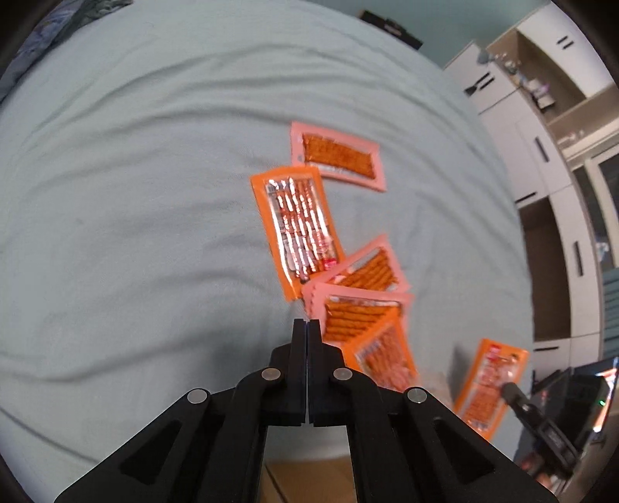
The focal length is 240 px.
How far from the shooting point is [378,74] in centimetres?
31.7

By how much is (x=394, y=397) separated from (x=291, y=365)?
0.040 m

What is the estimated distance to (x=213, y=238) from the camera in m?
0.162

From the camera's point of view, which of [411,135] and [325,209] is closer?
[325,209]

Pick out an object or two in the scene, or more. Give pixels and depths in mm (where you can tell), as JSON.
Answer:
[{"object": "bed", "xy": [135, 193], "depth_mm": 144}, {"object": "pink packet", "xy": [338, 154], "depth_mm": 224}, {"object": "blurred orange packet", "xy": [382, 355]}]

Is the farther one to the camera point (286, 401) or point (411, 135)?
point (411, 135)

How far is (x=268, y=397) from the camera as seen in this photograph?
6.9 centimetres

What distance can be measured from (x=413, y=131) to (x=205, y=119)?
0.952 feet

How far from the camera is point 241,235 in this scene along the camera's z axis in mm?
171

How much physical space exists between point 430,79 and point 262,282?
2.192ft

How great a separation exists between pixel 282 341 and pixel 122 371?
0.120m

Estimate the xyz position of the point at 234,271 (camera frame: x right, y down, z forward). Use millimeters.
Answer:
(-51, 6, 163)

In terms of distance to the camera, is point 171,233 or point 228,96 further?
point 228,96

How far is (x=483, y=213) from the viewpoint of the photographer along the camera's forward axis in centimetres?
32.4

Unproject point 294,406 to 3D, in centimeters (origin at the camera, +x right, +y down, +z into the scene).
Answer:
(-0.4, 4.6, 6.6)

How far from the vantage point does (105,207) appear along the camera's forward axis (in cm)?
13.2

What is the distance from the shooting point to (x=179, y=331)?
13.9cm

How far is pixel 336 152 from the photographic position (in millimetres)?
224
